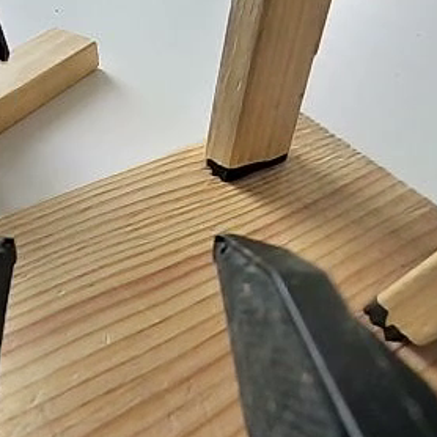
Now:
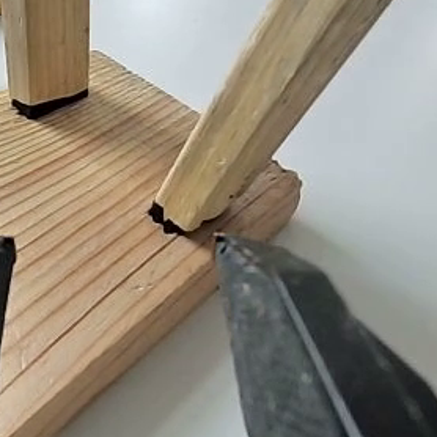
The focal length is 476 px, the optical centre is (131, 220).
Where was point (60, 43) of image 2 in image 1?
[272, 108]
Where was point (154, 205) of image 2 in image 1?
[375, 304]
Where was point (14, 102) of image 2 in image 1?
[209, 162]
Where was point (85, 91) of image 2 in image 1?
[285, 155]
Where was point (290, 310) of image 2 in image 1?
on the gripper
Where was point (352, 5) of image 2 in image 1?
out of view
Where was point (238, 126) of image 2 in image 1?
out of view
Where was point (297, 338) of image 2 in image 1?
on the gripper
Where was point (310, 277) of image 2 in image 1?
on the gripper
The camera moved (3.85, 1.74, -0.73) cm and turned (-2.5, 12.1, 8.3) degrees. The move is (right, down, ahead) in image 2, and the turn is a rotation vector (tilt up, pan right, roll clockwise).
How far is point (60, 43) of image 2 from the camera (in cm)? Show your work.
Match in image 1: (272, 108)
Lens distortion: small
Corrected for the turn = (272, 108) rotated by (2.5, -12.1, -8.3) degrees = (151, 79)
Shift in x = 151 - 60 = 91 px
Pixels from centre = 151 - 131 = 20 px
Depth = (focal length * move right - pixels from centre * move ahead) / shift = (476 * 3.85 - 20 * (-0.73)) / 91 = (1832.6 - (-14.6)) / 91 = 1847.2 / 91 = 20.3 cm
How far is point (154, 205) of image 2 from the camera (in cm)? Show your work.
Match in image 1: (375, 304)
Lens distortion: small
Corrected for the turn = (375, 304) rotated by (2.5, -12.1, -8.3) degrees = (265, 251)
Shift in x = 265 - 154 = 111 px
Pixels from centre = 265 - 131 = 134 px
Depth = (focal length * move right - pixels from centre * move ahead) / shift = (476 * 3.85 - 134 * (-0.73)) / 111 = (1832.6 - (-97.82)) / 111 = 1930.42 / 111 = 17.4 cm
